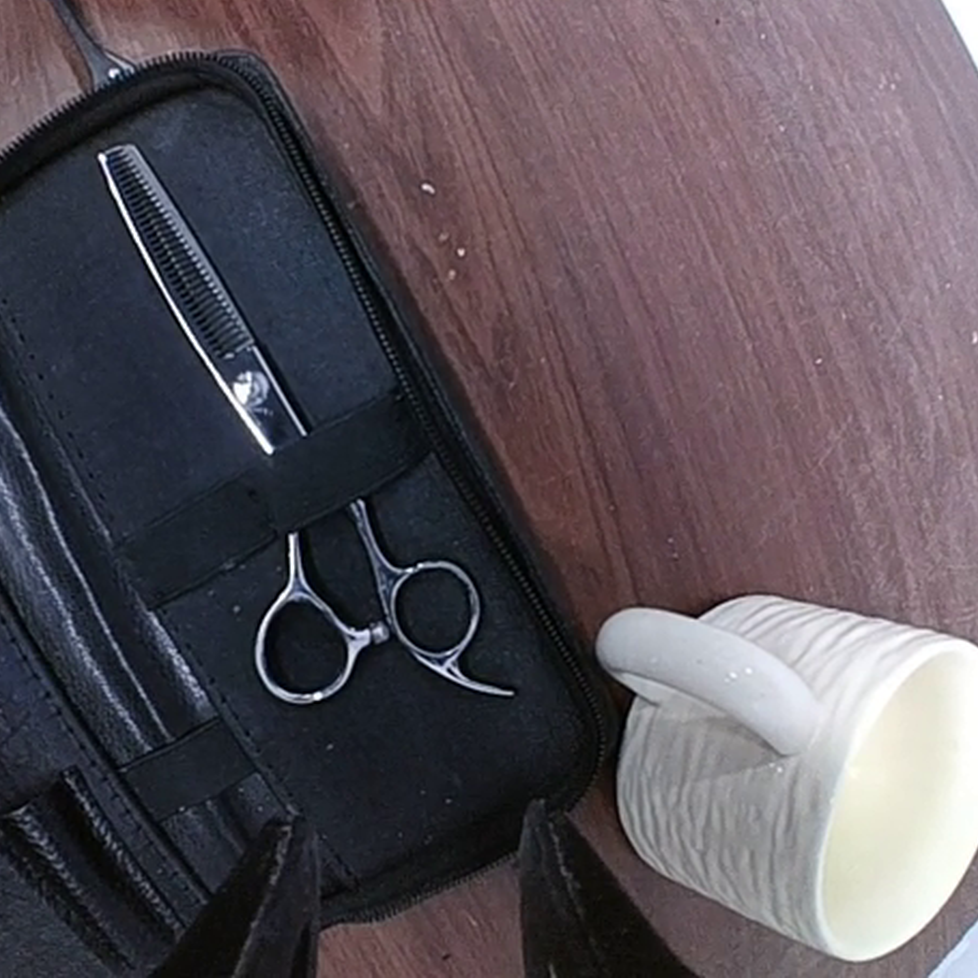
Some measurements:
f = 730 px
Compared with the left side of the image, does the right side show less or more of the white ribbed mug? more
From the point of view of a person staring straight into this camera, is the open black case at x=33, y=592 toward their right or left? right
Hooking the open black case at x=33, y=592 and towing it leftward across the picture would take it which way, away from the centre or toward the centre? away from the centre
